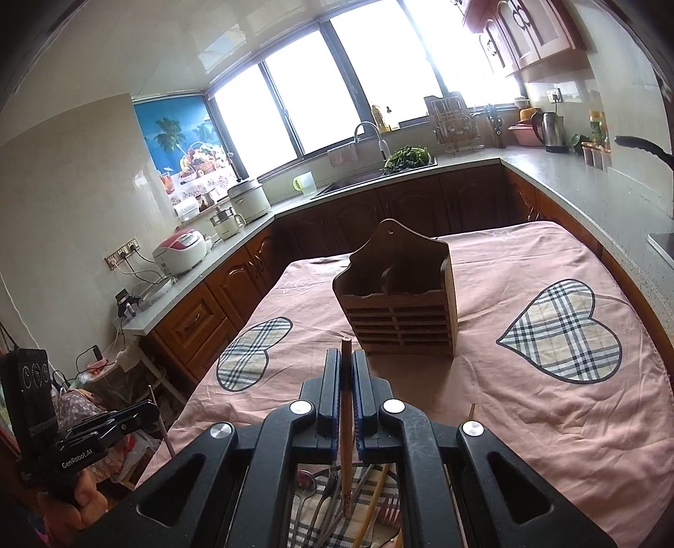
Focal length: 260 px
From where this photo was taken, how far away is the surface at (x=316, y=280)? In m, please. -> It's roughly 0.684 metres from the lens.
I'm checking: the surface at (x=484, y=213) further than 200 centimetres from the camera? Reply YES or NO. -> NO
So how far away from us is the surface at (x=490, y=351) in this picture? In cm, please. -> Looks like 30.9 centimetres.
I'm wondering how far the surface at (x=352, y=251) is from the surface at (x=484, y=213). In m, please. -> Somewhere around 0.846 metres.
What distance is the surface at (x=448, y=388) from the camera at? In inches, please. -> Roughly 11.6 inches from the viewpoint.
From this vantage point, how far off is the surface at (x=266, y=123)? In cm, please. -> 198.6 centimetres, roughly.
